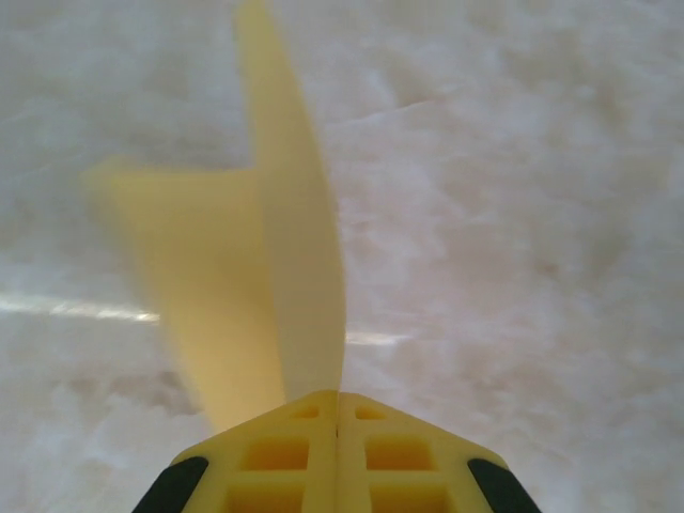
Prompt: From the camera, how far is the surface at [656, 284]? Roughly is fine.
Response: 30 centimeters

Prompt: From the camera, how far is the surface at [111, 485]? Roughly is fine.
Response: 18 centimeters

Prompt: From the camera, how far is the surface at [126, 28]? Roughly is fine.
Response: 20 centimeters

Prompt: From the camera, how far is the surface at [479, 269]? Roughly is fine.
Response: 25 centimeters

Prompt: From the camera, how far is the surface at [217, 407]? Roughly is fine.
Response: 20 centimeters

Prompt: From the camera, how far is the surface at [572, 324]? Roughly is fine.
Response: 27 centimeters

